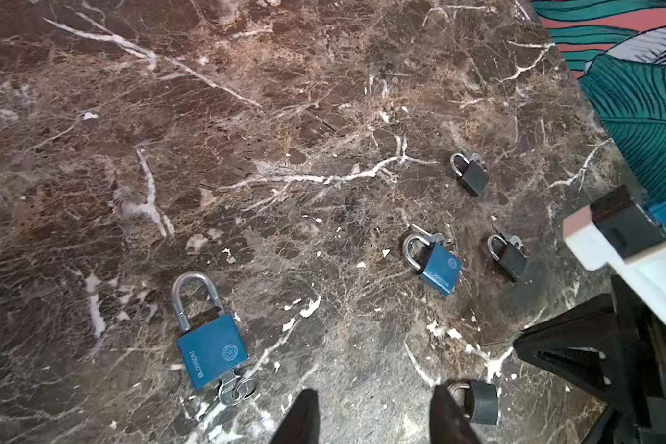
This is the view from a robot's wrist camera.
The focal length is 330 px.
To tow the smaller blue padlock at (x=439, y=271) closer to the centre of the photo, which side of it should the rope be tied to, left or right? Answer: Left.
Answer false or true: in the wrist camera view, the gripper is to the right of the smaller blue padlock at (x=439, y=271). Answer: False.
